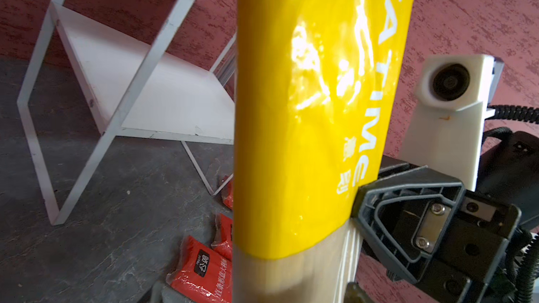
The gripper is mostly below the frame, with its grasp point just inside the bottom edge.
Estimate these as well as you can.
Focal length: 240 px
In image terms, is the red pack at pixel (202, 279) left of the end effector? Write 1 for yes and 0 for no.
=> 1
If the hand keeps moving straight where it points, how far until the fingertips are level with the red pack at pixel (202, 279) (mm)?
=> 182
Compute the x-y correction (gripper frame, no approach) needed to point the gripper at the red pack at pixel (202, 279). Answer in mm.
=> 72 to the left, 217 down
